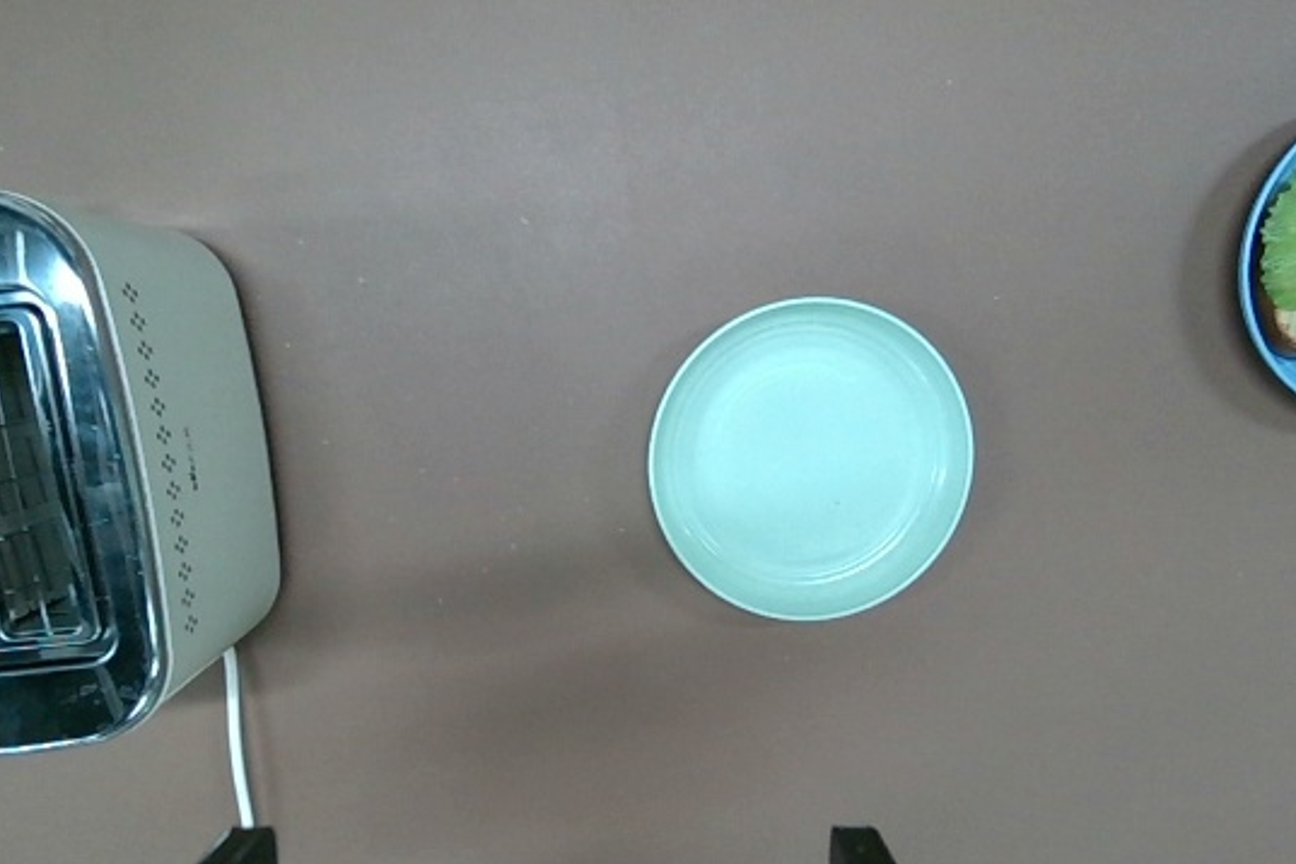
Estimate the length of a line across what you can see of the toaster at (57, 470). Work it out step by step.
Actual size ≈ 24.1 cm
Edges: (57, 208), (57, 746)
Size in pixels = 746 - 208 = 538 px
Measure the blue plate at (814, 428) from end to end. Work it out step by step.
Actual size ≈ 19.8 cm
Edges: (650, 459), (971, 459)
Size in pixels = 971 - 650 = 321 px
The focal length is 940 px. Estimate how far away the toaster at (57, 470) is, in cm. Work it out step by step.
Distance = focal length * actual size / size in pixels = 940 * 24.1 / 538 = 42.1 cm
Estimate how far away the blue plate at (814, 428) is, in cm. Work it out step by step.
Distance = focal length * actual size / size in pixels = 940 * 19.8 / 321 = 58.0 cm
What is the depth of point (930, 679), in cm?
62.0
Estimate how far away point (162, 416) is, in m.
0.438
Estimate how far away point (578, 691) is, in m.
0.616
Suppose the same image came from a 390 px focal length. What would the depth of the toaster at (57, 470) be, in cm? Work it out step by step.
Distance = focal length * actual size / size in pixels = 390 * 24.1 / 538 = 17.5 cm
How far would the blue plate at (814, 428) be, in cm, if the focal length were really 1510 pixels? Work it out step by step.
Distance = focal length * actual size / size in pixels = 1510 * 19.8 / 321 = 93.1 cm
